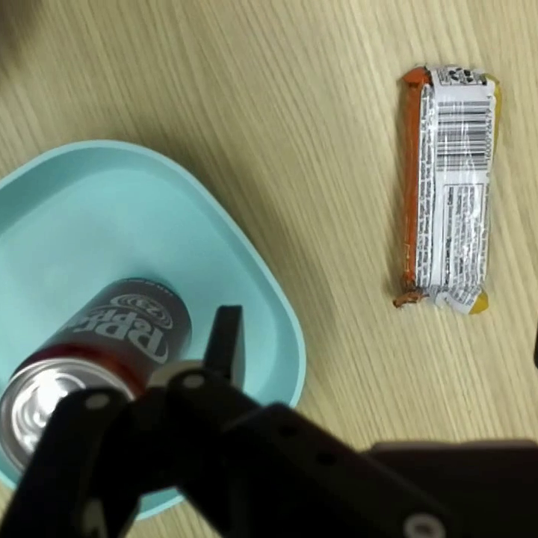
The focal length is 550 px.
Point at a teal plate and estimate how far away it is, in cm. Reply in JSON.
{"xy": [99, 215], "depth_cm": 28.8}
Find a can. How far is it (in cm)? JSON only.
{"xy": [122, 338], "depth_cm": 21.5}
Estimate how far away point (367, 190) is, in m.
0.289
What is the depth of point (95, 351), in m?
0.199
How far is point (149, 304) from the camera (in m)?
0.258
